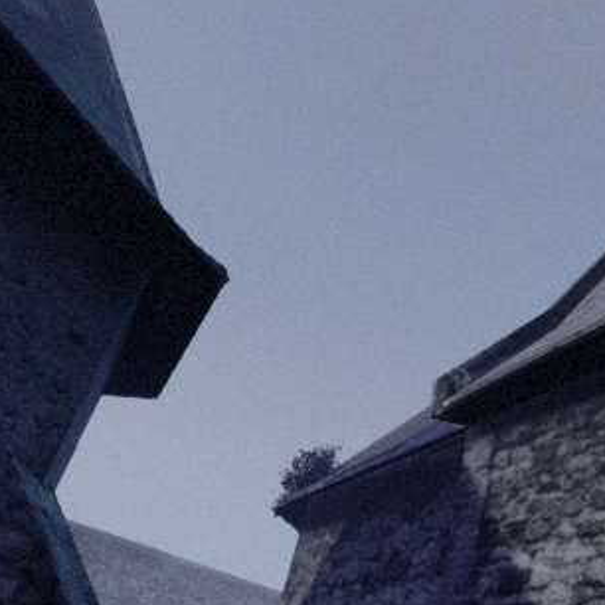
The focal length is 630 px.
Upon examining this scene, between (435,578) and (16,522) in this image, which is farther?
(435,578)

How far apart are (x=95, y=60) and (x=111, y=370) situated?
3.56 metres

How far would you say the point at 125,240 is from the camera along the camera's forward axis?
229 inches

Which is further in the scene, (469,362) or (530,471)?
(469,362)

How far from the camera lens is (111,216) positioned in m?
5.68

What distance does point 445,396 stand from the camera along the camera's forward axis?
6149 mm

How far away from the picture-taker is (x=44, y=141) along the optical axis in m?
5.15

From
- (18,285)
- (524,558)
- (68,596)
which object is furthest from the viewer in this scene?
(18,285)

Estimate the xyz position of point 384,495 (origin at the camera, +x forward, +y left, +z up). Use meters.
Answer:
(8.71, -1.19, -2.77)

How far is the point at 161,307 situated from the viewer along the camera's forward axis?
6853 millimetres

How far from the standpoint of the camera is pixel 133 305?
638 centimetres

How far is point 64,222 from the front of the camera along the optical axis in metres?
5.29

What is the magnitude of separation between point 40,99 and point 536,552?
4.84 metres

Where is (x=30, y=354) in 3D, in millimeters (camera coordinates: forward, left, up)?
(4931, 2045, -426)

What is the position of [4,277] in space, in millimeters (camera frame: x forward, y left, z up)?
(4816, 2156, 151)

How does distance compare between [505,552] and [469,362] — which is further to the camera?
[469,362]

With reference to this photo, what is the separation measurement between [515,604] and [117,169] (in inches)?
174

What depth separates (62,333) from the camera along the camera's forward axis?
5.18 m

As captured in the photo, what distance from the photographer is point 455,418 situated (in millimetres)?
6111

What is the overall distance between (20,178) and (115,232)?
93 centimetres

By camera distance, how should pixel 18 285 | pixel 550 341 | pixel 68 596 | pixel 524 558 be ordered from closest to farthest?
pixel 68 596, pixel 524 558, pixel 18 285, pixel 550 341

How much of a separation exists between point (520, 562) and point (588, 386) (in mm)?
1461

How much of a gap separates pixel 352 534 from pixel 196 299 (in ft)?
15.6
